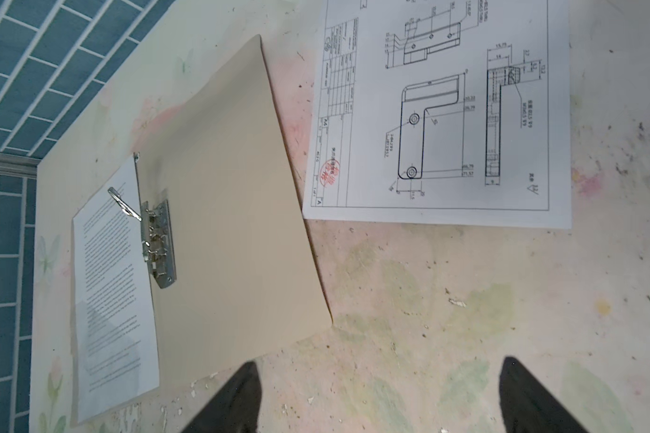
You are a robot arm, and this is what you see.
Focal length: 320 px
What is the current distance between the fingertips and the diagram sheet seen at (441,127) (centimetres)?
approx 18.2 centimetres
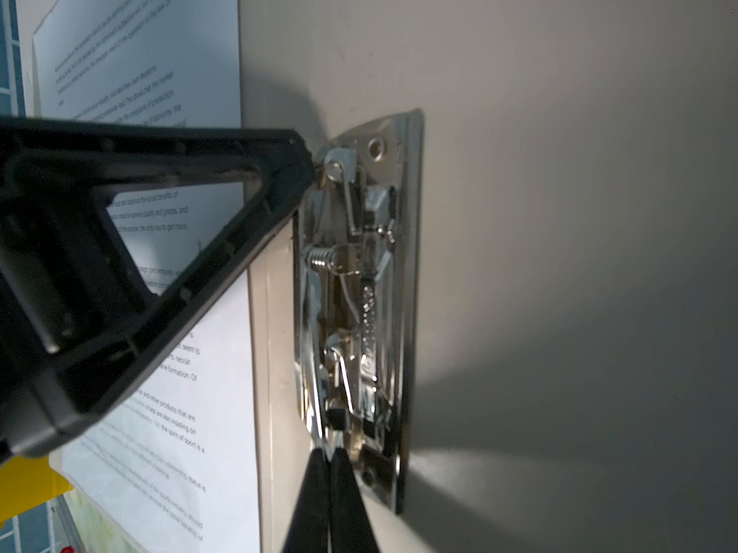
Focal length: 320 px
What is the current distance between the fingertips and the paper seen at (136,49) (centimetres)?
approx 19.1 centimetres
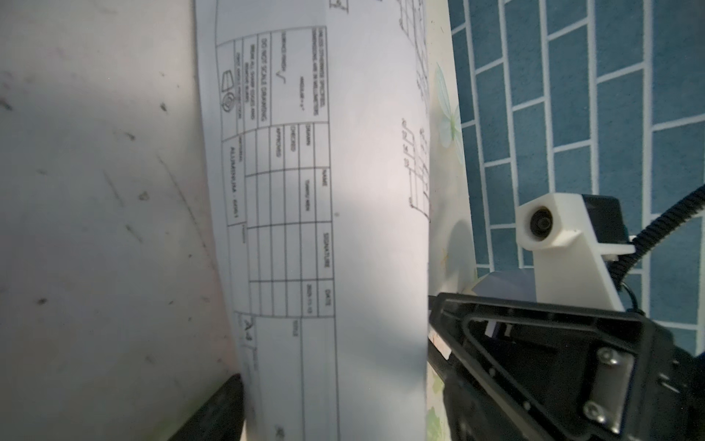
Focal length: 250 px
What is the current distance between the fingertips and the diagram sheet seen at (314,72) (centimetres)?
approx 10.1 centimetres
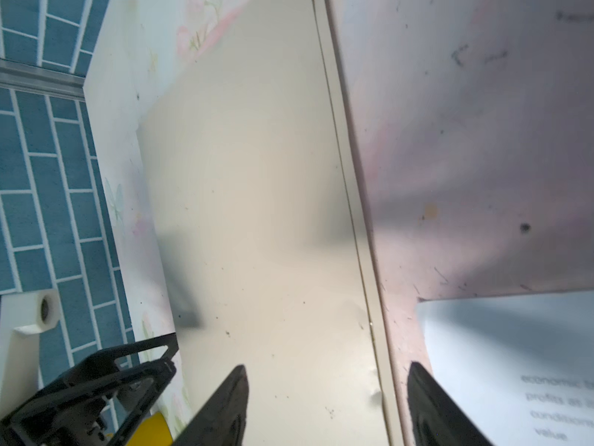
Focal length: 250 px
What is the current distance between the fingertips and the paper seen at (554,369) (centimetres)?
approx 8.3 centimetres
